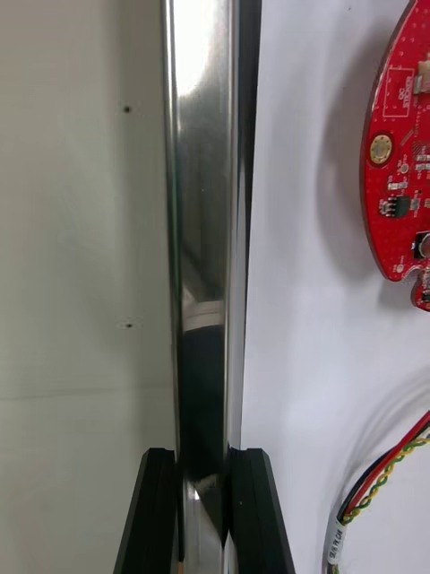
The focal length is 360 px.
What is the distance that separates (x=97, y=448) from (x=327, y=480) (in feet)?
0.33

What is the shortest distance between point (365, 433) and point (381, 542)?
0.07 metres

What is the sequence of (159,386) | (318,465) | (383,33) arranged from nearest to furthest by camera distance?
(383,33) → (159,386) → (318,465)

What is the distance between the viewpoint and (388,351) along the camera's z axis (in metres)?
0.14

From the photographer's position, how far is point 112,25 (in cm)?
9.1

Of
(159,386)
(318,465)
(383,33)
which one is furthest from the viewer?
(318,465)

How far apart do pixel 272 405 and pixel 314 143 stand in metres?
0.10

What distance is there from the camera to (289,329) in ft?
0.42

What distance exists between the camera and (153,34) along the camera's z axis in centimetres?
9.3

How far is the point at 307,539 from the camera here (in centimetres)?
16.7

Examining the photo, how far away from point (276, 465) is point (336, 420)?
3.2cm

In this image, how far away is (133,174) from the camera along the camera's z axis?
103 mm

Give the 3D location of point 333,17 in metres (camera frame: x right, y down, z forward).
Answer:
(0.035, -0.074, 0.097)

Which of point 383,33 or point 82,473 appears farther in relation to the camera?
point 82,473

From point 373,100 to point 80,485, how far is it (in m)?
0.17

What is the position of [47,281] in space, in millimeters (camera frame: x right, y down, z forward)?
(-50, -2, 111)

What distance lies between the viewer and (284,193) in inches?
4.37

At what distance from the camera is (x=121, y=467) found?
0.453ft

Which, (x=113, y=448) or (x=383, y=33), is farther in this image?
(x=113, y=448)

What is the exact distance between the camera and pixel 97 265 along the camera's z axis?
0.11 m

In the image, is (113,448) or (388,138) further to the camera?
(113,448)

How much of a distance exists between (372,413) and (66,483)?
0.13 metres

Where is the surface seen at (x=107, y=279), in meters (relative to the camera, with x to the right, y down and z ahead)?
(-0.032, -0.002, 0.113)
